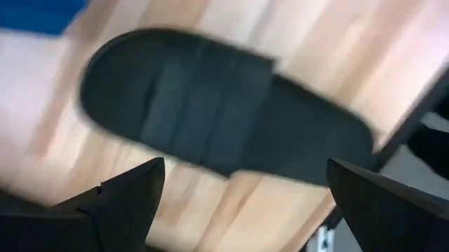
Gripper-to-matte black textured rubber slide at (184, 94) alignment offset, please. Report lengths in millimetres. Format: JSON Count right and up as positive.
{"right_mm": -43, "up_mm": 20}

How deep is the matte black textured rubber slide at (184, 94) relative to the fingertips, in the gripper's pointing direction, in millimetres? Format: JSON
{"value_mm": 78}

